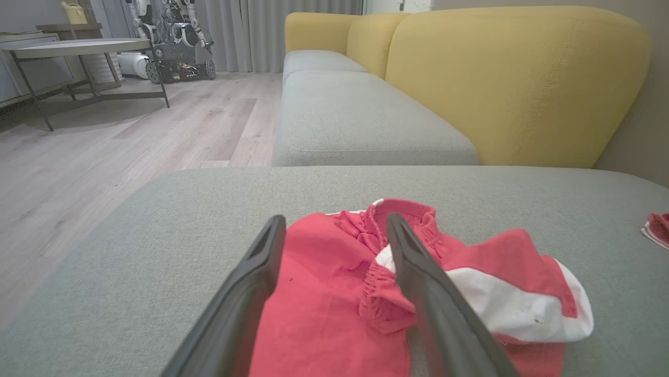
If I'm looking through this camera, how far away is the surface at (417, 59)?
(A) 1.12 m
(B) 1.84 m

(A)

In this picture, how far from the camera is the surface at (526, 56)?
(A) 0.99 m
(B) 0.60 m
(C) 0.36 m
(D) 1.63 m

(B)

is the surface at (81, 119) further away than 1.1 m from cam
(A) Yes
(B) No

(A)

